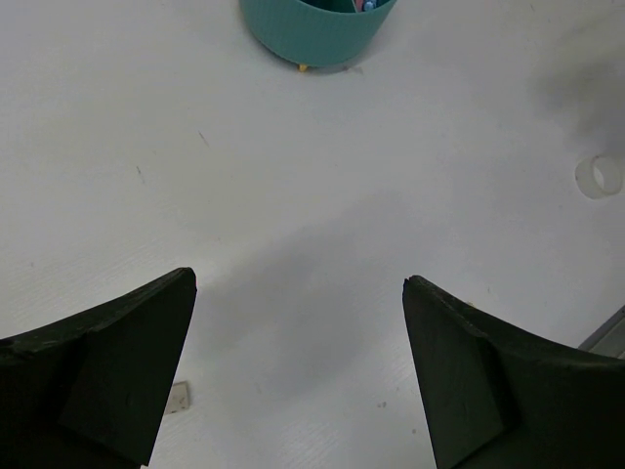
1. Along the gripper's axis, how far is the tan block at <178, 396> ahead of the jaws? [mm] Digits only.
13
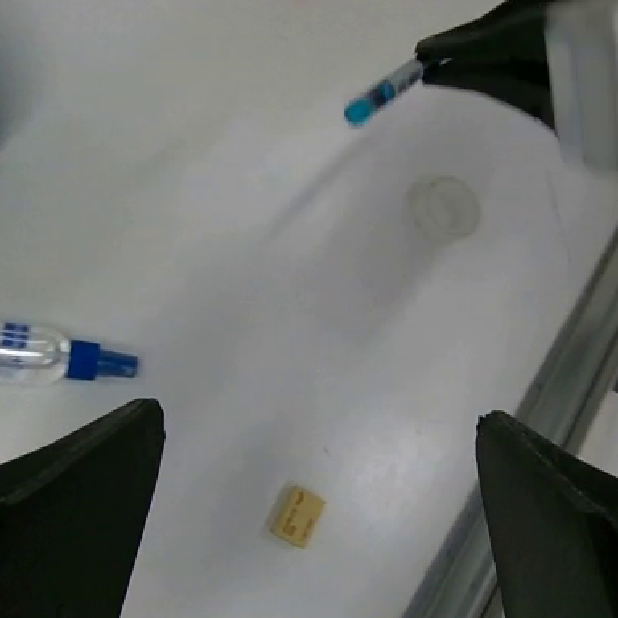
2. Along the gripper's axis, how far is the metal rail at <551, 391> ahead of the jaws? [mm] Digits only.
221
